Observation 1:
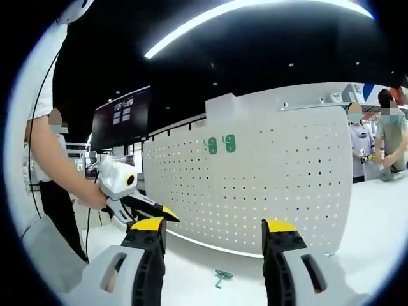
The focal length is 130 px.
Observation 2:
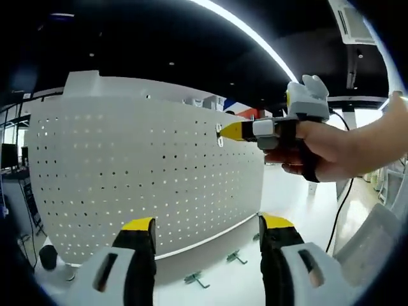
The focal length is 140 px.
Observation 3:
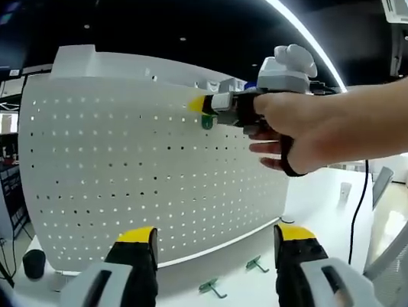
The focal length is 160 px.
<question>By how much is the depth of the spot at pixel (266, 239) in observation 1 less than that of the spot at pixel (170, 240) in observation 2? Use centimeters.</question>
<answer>20.3 centimeters</answer>
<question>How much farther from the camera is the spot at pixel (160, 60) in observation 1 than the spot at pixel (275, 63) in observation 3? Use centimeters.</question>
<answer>171.0 centimeters</answer>
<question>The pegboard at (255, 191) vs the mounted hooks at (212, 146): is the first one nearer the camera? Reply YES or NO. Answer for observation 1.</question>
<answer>YES</answer>
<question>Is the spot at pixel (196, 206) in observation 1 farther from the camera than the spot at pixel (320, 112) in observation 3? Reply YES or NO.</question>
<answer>YES</answer>
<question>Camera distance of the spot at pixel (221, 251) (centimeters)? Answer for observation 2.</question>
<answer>29.8 centimeters</answer>
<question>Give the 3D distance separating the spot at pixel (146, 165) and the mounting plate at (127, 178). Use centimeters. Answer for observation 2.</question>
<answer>4.6 centimeters</answer>
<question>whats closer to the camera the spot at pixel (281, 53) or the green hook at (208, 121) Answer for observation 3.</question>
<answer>The spot at pixel (281, 53)</answer>
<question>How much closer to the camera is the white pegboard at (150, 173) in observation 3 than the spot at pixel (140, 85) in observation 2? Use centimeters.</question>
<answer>203.2 centimeters</answer>
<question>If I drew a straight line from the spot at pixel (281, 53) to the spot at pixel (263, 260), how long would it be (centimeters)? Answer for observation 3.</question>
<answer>40.7 centimeters</answer>
